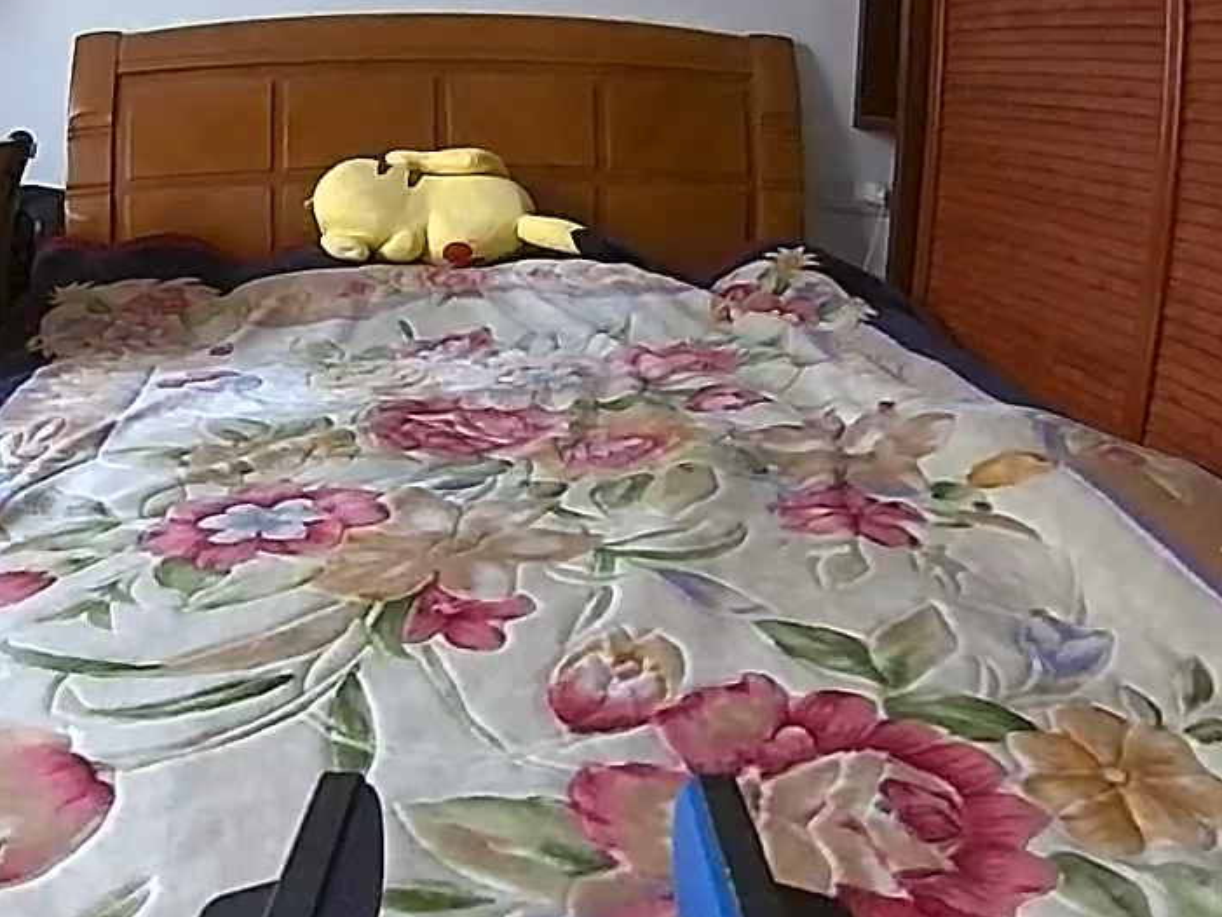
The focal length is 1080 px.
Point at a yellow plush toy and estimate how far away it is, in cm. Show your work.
Position in the image: (414, 203)
Endpoints: (314, 211), (530, 204)
Apparent span = sqrt((530 - 314)^2 + (211 - 204)^2) = 216 px
Actual span ≈ 33.1 cm
Depth = focal length * actual span / apparent span = 1080 * 33.1 / 216 = 165.5 cm
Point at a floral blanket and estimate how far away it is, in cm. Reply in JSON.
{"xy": [539, 541], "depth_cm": 78.4}
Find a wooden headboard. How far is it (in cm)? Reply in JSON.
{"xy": [665, 140], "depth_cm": 173.7}
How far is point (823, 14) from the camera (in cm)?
173.9
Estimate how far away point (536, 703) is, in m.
0.585
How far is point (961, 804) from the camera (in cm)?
49.5
